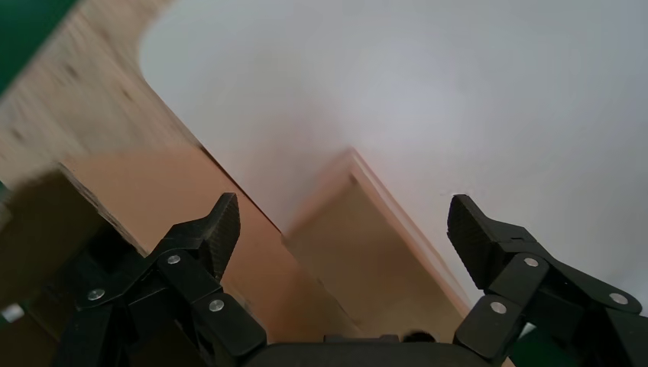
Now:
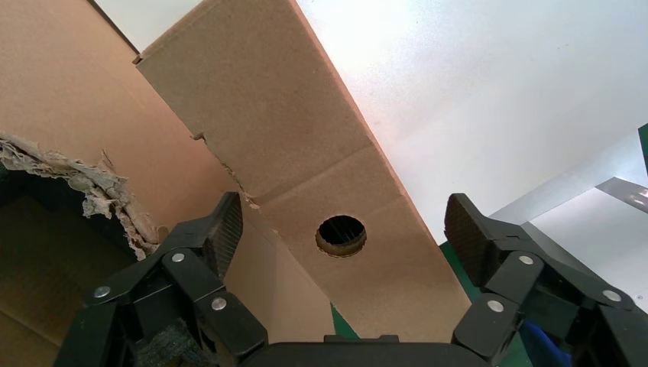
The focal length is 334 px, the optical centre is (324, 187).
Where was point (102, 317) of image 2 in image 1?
on the gripper
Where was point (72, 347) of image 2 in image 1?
on the gripper
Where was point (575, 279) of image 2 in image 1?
on the gripper
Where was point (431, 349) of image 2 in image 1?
on the gripper
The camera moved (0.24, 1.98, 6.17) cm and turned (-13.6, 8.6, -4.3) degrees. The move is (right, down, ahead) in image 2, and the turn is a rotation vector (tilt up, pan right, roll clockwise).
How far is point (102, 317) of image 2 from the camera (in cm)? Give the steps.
Same point in image 1: it moves with the camera, so can't triangulate
Depth by eye ≈ 8.2 cm
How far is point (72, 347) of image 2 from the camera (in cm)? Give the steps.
Same point in image 1: it moves with the camera, so can't triangulate
Depth by eye ≈ 7.4 cm
